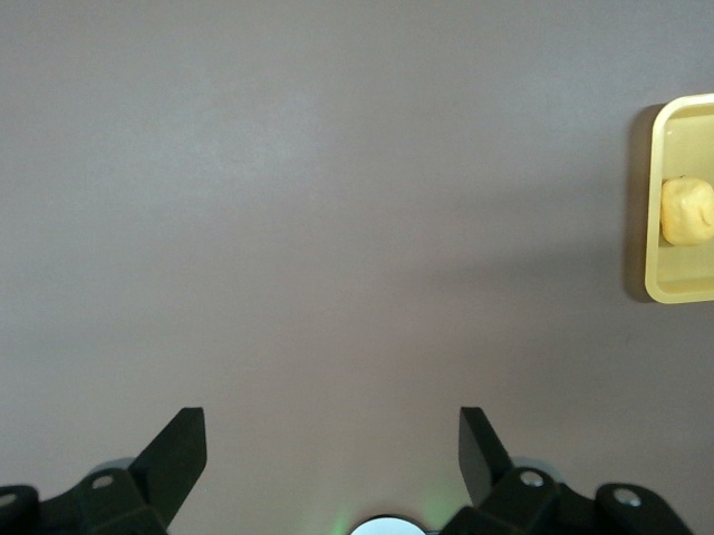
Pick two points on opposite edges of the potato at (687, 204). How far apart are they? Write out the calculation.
Real span ≈ 8.5 cm
Edge pixels: (687, 177), (687, 245)
Span in pixels = 245 - 177 = 68 px
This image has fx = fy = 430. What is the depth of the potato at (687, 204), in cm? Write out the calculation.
Depth = focal length × real span / span in pixels = 430 × 8.5 / 68 = 53.8 cm
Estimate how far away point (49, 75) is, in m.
0.57
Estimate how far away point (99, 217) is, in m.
0.60
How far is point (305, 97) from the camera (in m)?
0.56
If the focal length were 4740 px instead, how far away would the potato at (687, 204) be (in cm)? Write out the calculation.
Depth = focal length × real span / span in pixels = 4740 × 8.5 / 68 = 592.5 cm
